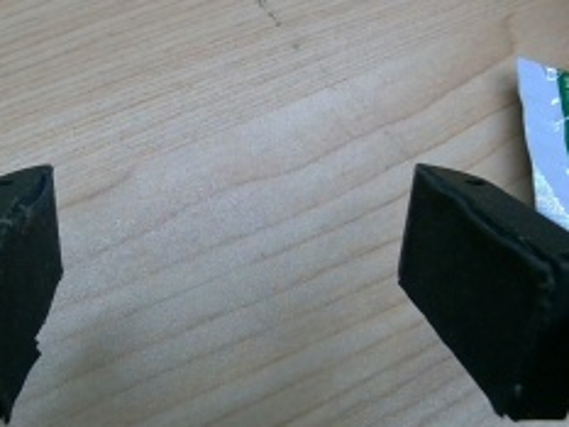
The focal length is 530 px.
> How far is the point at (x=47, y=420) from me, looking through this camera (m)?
0.100 m
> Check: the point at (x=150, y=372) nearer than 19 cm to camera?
yes
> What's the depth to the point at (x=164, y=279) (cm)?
11.9 cm
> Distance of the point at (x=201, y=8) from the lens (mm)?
163 mm
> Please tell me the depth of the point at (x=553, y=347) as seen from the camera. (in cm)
7.5 cm
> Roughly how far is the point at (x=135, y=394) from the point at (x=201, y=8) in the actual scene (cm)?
11.6 cm
